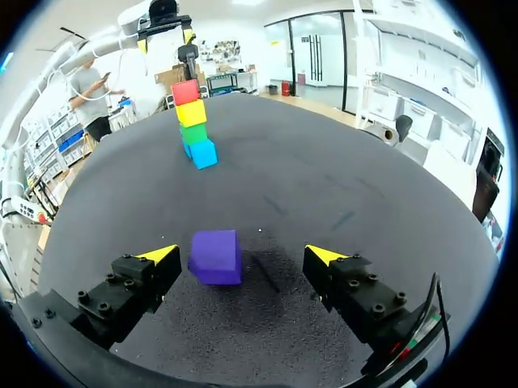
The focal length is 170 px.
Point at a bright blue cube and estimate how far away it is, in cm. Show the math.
Location: (204, 149)
Endpoints: (200, 142), (208, 165)
Apparent span = sqrt((208 - 200)^2 + (165 - 142)^2) = 24 px
Physical span ≈ 3.4 cm
Distance = focal length * physical span / apparent span = 170 * 3.4 / 24 = 24.1 cm
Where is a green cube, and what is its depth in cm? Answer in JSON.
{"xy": [195, 133], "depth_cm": 21.5}
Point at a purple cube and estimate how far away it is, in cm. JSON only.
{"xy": [214, 259], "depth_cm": 9.5}
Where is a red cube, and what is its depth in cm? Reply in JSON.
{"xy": [186, 93], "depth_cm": 19.1}
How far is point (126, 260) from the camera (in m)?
0.065
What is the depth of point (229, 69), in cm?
376.3
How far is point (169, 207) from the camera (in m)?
0.178
